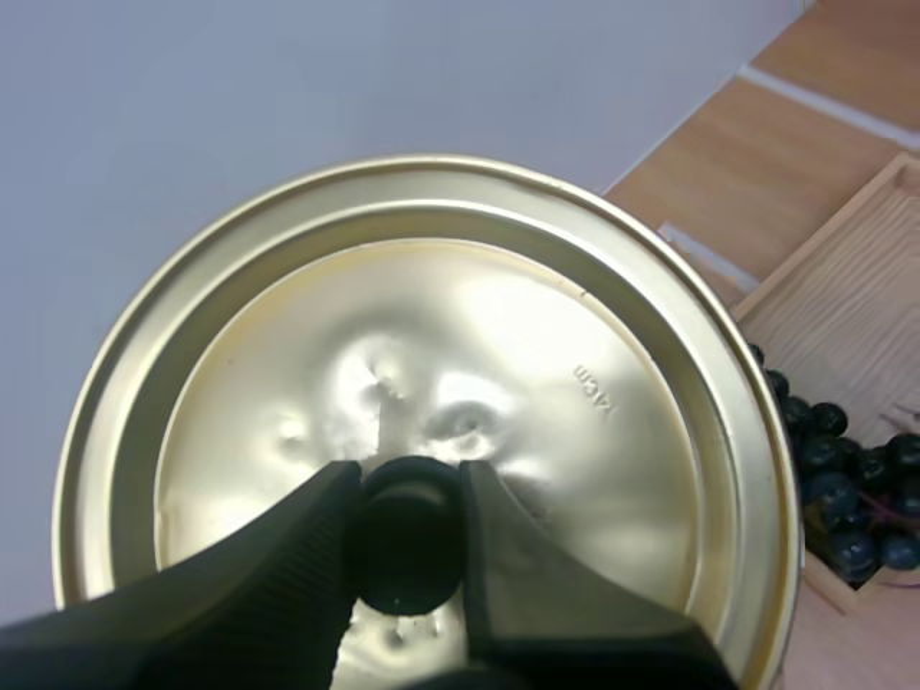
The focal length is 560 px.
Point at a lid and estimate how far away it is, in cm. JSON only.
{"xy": [446, 308], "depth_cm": 14.1}
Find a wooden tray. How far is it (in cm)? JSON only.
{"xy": [831, 316], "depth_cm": 36.5}
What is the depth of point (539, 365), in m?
0.139
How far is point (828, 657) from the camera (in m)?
0.302
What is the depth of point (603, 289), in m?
0.137
